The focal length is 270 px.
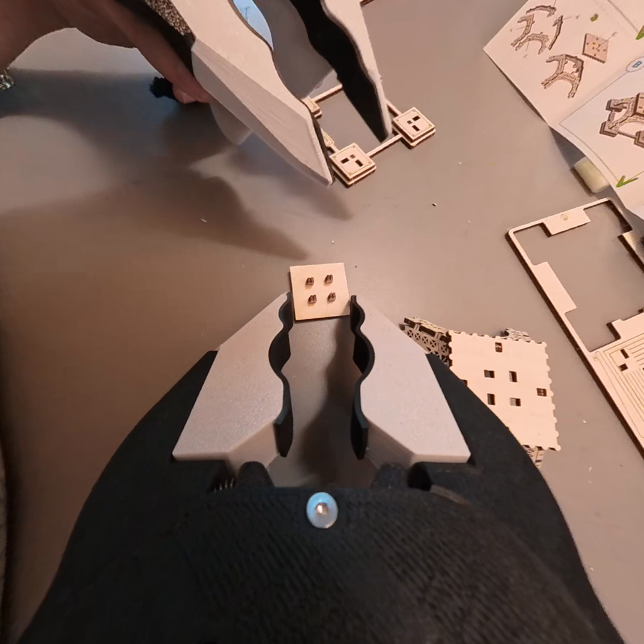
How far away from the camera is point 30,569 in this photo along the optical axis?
0.114 metres

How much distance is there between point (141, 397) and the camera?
136mm

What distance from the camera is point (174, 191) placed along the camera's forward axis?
17.0cm

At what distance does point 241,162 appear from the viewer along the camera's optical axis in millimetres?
179

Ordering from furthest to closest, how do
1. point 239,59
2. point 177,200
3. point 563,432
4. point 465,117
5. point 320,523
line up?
point 465,117, point 177,200, point 563,432, point 239,59, point 320,523

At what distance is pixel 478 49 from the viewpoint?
0.749ft

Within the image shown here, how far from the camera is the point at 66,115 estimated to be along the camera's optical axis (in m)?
0.179

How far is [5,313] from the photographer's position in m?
0.142

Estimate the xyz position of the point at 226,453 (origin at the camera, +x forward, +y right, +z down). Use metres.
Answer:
(0.063, -0.022, 0.031)

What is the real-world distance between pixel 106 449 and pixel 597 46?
15.49 inches

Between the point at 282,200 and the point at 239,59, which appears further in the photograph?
the point at 282,200

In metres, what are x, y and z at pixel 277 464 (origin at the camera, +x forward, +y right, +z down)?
(0.132, -0.021, 0.069)

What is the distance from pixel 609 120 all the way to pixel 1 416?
0.398 metres

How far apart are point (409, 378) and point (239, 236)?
132 millimetres

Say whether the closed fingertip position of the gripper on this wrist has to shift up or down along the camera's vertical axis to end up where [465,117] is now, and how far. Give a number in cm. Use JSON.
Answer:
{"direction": "up", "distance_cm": 14.1}

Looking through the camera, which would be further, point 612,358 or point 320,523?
point 612,358

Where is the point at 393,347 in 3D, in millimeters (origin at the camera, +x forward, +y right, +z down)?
(95, 25, 9)

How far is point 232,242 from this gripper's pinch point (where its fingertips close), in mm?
64

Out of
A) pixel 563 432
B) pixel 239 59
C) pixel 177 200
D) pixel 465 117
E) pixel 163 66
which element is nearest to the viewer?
pixel 239 59

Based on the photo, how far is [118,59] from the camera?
0.642ft

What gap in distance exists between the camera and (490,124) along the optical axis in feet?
0.673

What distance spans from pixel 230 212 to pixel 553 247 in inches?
8.31

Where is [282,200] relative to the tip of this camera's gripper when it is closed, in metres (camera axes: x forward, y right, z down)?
(0.021, -0.025, -0.064)

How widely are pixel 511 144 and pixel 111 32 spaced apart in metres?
0.258

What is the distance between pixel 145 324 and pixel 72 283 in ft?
0.158

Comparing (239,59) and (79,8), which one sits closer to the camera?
(239,59)

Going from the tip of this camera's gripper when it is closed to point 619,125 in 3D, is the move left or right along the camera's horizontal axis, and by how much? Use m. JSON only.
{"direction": "right", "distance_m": 0.200}
